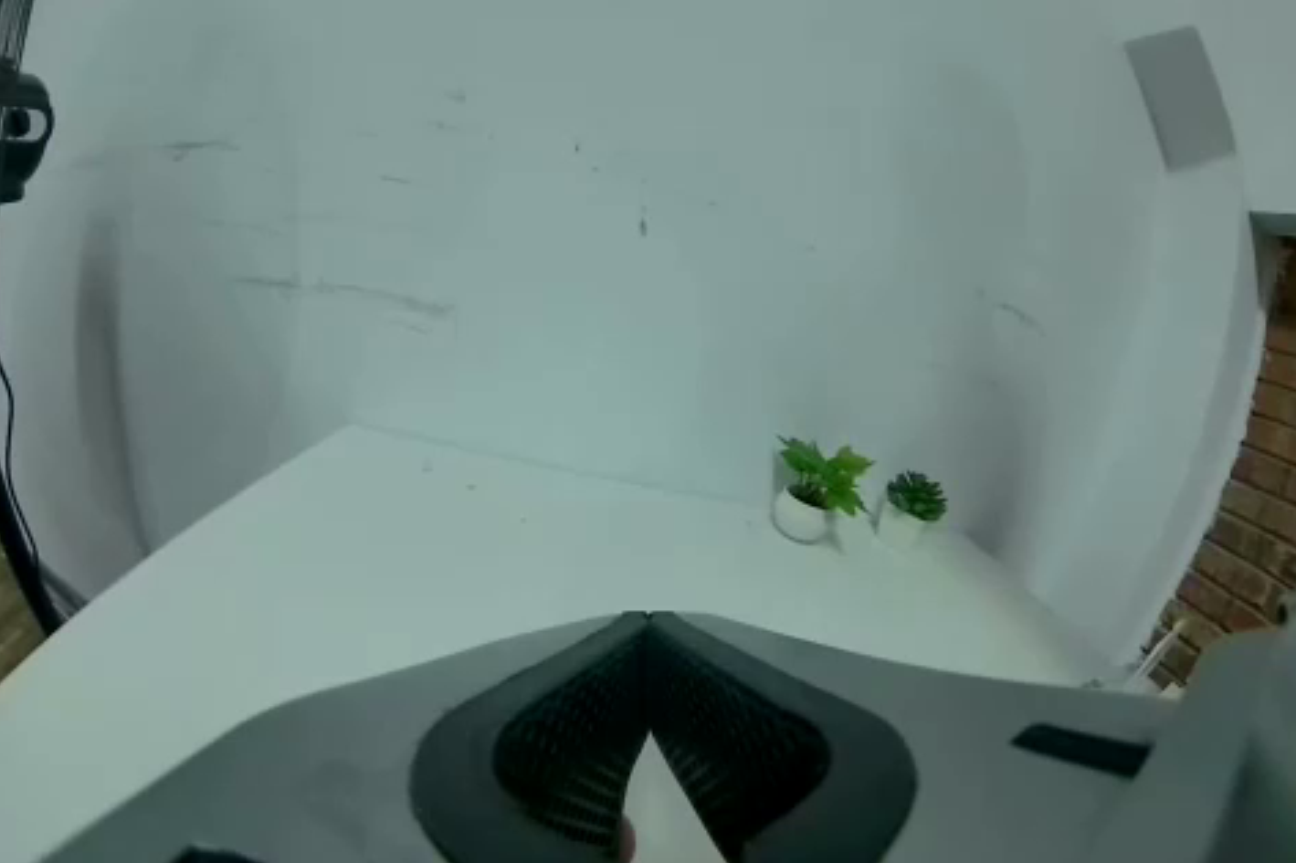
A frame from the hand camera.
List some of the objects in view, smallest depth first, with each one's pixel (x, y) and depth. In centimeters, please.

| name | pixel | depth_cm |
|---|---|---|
| green potted plant | [820, 486] | 36.2 |
| green potted plant | [913, 502] | 37.8 |

